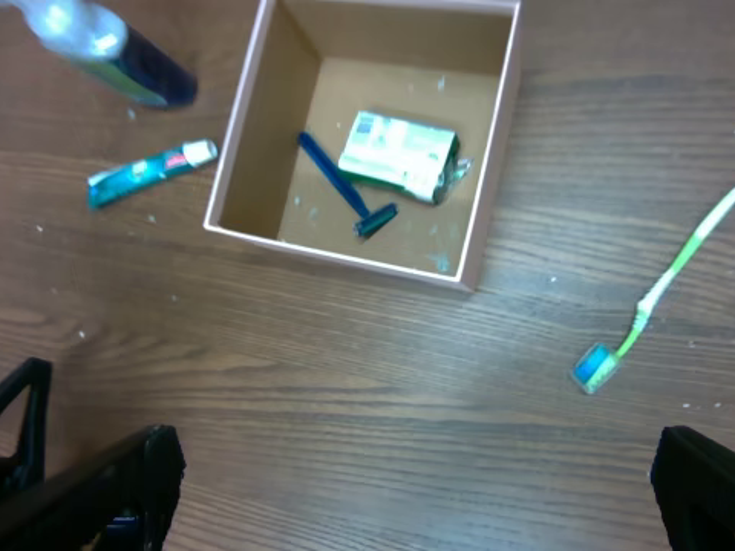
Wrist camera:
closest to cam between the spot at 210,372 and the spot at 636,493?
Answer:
For the spot at 210,372 versus the spot at 636,493, closer to the camera is the spot at 636,493.
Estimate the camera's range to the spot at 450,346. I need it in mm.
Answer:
The z-distance from the camera to the spot at 450,346 is 401 mm.
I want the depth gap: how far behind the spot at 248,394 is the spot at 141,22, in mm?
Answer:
From the camera, the spot at 141,22 is more distant than the spot at 248,394 by 82 mm.
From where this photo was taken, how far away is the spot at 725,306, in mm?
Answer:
From where the picture was taken, the spot at 725,306 is about 344 mm away.
